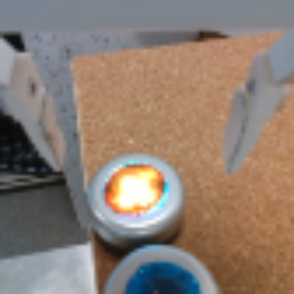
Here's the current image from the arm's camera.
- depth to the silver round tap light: 24.5 centimetres
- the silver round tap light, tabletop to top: 4.3 centimetres
